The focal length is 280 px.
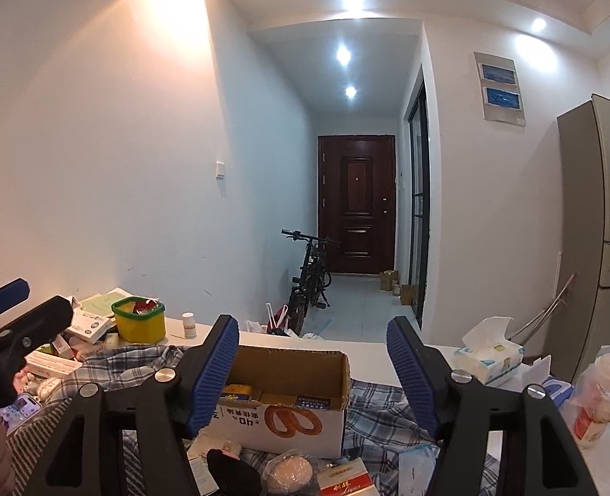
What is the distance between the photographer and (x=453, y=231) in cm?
149.0

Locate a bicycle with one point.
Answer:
(309, 280)

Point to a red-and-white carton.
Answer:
[349,493]

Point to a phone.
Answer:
(19,410)

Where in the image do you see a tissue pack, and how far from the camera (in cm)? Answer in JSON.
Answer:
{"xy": [489, 354], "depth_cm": 39.9}

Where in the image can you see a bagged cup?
(604,395)

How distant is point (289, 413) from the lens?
11.07 inches

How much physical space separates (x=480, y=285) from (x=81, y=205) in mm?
1998

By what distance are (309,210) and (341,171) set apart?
918 millimetres

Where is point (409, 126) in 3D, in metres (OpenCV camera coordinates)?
(1.274, -1.494, 3.057)

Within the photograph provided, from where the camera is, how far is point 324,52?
80.27 inches

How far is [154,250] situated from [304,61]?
220.1 cm

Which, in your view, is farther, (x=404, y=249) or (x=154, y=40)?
(x=404, y=249)

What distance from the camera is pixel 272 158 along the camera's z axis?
234.2 centimetres

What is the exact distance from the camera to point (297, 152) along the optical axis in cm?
312.1

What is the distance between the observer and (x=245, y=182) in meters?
1.87

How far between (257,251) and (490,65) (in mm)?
2186

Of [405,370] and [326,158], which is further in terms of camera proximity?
[326,158]

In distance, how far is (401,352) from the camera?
0.316 feet

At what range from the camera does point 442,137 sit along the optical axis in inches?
56.31

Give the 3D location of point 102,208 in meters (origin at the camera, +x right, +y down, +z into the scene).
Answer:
(-0.684, -0.131, 0.761)

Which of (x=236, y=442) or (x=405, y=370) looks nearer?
(x=405, y=370)
